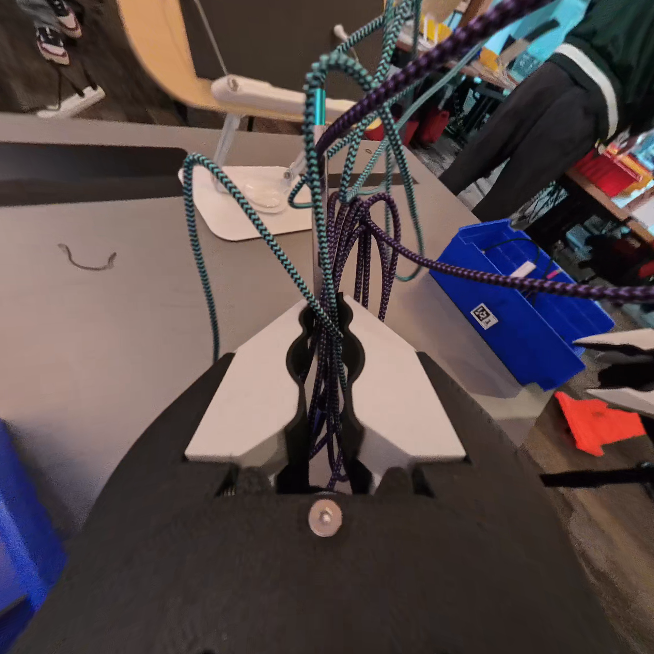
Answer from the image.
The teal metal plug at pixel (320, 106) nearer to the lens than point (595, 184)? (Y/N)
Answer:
Y
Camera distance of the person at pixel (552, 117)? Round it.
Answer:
Roughly 111 centimetres from the viewpoint.
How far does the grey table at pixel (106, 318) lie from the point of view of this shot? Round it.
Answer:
Looks like 29 centimetres.
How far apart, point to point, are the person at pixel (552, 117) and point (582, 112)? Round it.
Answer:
The distance is about 9 centimetres.
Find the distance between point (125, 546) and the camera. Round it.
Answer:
5 centimetres or so.
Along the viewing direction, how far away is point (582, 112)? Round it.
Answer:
About 107 centimetres.
